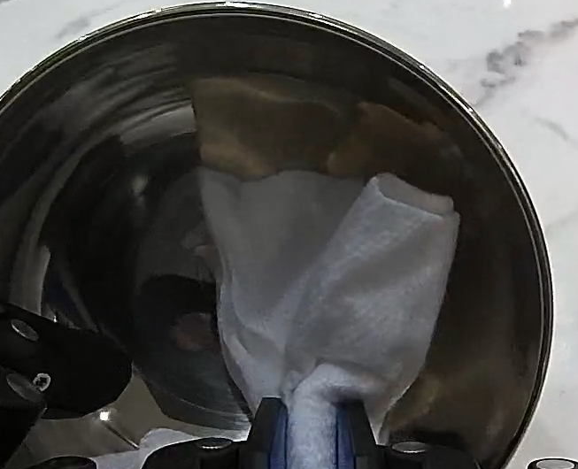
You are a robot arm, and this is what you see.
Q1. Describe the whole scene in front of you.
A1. A shiny, round metal bowl or pan sits on a white marble-look surface with grey veins. Your black gripper fingers are at the bottom edge, pinching a white cloth that lies inside it. Another black part with metal screws or rivets reaches in from the left.

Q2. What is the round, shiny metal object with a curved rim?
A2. A metal bowl or pan

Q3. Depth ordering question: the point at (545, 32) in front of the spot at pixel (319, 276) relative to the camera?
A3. no

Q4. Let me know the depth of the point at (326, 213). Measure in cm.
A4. Estimated at 13.8 cm.

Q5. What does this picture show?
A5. It shows your gripper holding a white cloth inside a shiny metal bowl or pan on a white, grey-veined surface.

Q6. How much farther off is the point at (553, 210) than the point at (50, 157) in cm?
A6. Something like 12.4 cm.

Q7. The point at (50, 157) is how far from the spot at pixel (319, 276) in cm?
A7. Around 6.0 cm.

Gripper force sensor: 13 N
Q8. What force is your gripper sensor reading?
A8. 13 N

